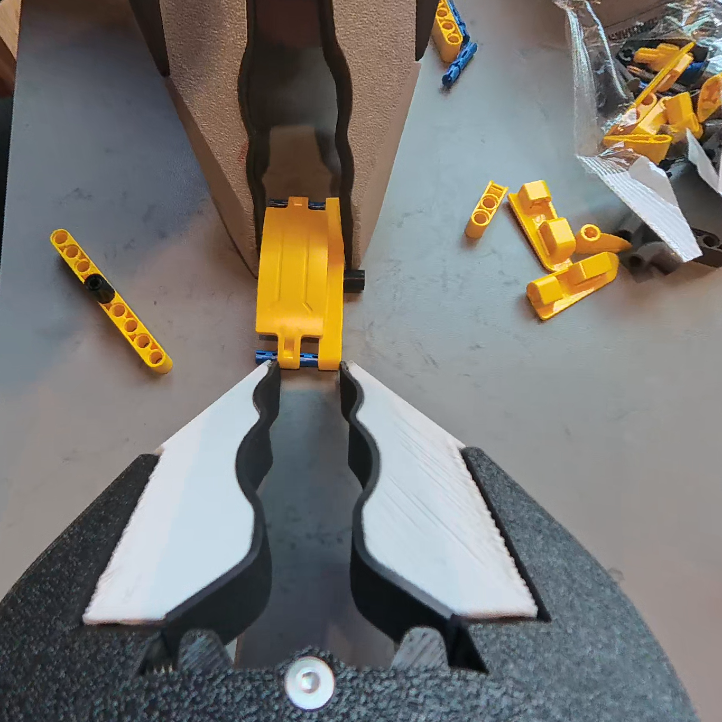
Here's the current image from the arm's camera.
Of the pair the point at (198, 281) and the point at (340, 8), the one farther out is the point at (198, 281).
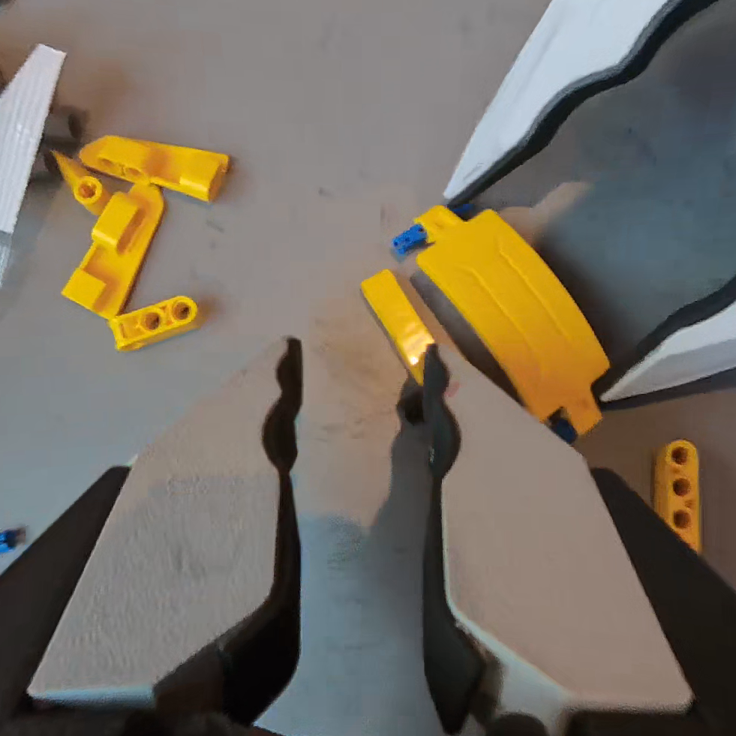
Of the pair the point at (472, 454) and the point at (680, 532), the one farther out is the point at (680, 532).
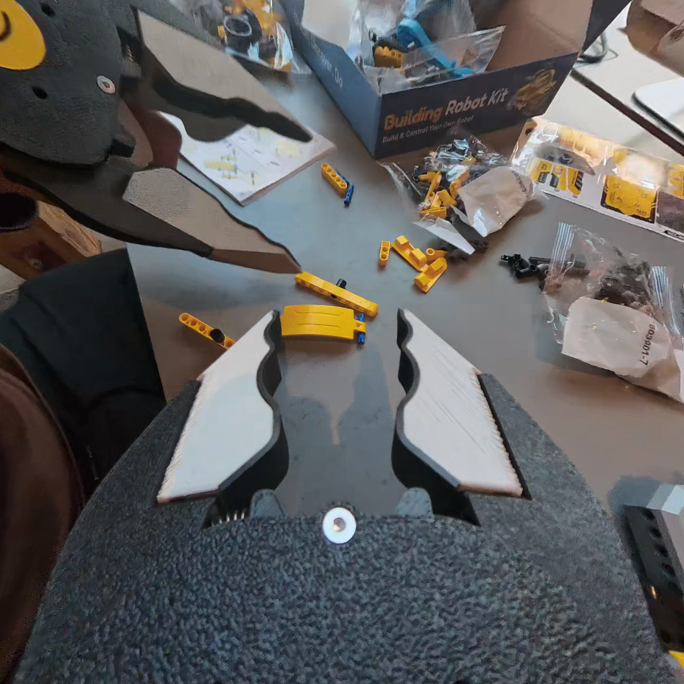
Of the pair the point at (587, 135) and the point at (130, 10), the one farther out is the point at (587, 135).
